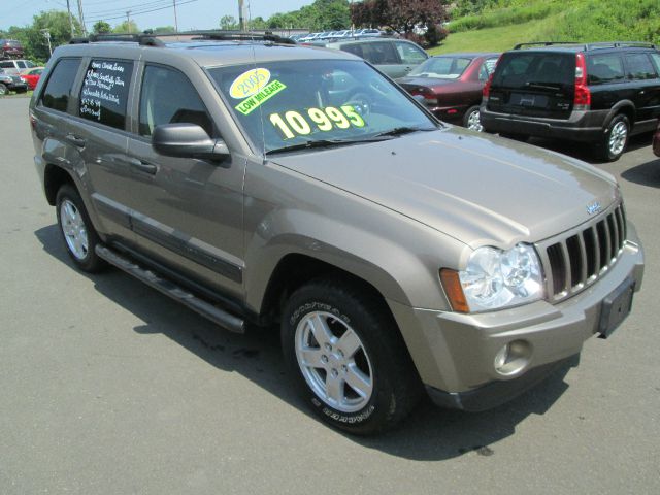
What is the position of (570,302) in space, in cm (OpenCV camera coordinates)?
(107, 24, 267)

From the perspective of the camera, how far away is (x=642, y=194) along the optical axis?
288 inches

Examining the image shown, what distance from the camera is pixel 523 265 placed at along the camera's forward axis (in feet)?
8.36

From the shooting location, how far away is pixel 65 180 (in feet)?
17.2

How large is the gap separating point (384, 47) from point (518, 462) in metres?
13.3

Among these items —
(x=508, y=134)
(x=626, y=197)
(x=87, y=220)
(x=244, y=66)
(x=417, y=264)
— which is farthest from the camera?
(x=508, y=134)

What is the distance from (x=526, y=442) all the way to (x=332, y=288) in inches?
47.4

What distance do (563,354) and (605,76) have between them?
7644mm

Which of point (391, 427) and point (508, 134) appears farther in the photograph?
point (508, 134)

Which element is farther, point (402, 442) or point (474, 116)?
point (474, 116)

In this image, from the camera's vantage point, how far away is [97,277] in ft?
16.8

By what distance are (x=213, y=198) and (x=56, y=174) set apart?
103 inches

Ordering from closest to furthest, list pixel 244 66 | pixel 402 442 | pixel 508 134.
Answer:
pixel 402 442
pixel 244 66
pixel 508 134

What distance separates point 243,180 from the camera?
3.16 meters

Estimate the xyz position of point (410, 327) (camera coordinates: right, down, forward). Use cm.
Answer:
(34, 33, 251)

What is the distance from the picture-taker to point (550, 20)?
32.0 meters

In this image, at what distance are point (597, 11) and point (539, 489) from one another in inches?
1134

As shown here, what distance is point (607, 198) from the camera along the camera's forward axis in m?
3.17

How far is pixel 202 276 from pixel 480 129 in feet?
28.2

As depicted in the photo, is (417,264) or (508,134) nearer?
(417,264)

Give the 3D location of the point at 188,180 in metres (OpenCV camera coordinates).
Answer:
(-0.82, -0.39, 3.49)

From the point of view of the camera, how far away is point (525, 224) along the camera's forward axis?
2617 mm

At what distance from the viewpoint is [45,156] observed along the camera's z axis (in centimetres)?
509
